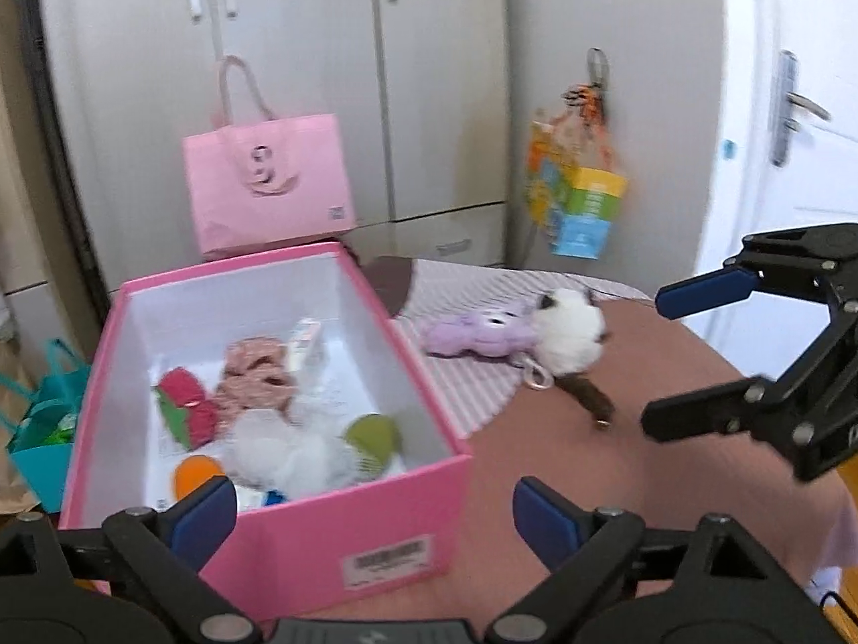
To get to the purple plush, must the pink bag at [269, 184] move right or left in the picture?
right

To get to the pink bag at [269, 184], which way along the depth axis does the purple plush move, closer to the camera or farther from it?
farther

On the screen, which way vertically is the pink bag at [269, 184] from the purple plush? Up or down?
up

